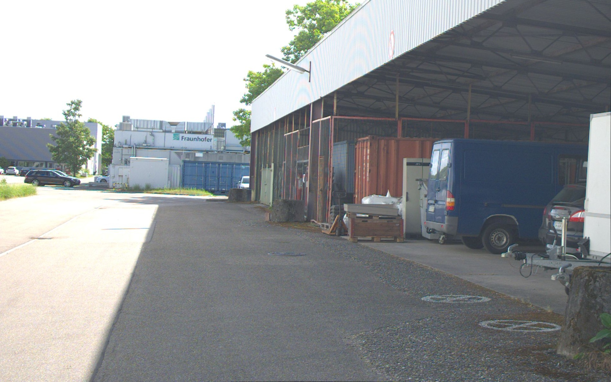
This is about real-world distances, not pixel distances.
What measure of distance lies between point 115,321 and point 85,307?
1198 millimetres

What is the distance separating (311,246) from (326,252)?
1968mm

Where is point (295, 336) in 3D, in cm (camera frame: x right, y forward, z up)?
(-8, 1033, -141)

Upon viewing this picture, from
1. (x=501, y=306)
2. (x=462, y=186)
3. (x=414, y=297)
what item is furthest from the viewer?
(x=462, y=186)

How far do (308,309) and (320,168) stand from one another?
74.4 ft

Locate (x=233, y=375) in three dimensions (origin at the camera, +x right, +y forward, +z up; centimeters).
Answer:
(-53, 832, -143)

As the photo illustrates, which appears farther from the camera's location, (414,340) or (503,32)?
(503,32)

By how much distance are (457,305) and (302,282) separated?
10.5 ft

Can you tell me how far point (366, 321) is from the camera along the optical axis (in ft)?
37.6

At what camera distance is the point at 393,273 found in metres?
17.2

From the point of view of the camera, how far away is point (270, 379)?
814 centimetres

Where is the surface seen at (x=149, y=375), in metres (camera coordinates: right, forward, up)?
(-1.16, 8.23, -1.41)

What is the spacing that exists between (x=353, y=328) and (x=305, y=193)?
30731mm

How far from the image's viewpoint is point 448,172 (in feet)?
73.9

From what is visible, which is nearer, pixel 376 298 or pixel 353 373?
pixel 353 373

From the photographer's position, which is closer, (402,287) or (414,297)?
(414,297)

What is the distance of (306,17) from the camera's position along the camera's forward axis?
7263 centimetres

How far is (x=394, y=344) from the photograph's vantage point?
1006 centimetres

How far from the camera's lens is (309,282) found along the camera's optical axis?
15.6m

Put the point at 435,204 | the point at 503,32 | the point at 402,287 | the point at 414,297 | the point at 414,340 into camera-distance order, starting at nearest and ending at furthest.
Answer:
the point at 414,340, the point at 414,297, the point at 402,287, the point at 435,204, the point at 503,32

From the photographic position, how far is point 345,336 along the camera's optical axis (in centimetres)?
1043

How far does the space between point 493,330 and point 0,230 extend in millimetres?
18649

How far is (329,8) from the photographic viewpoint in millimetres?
70443
